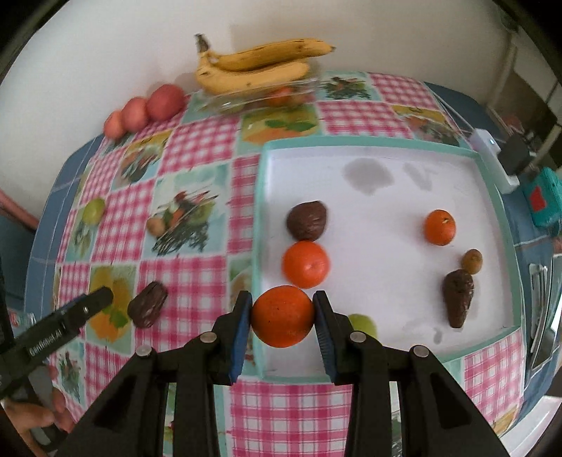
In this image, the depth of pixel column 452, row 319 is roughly 14 cm.
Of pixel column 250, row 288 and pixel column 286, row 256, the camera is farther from pixel column 250, row 288.
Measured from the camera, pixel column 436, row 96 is 27 cm away.
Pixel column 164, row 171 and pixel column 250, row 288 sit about 22 cm from each other.
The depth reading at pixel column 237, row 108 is 28 cm.
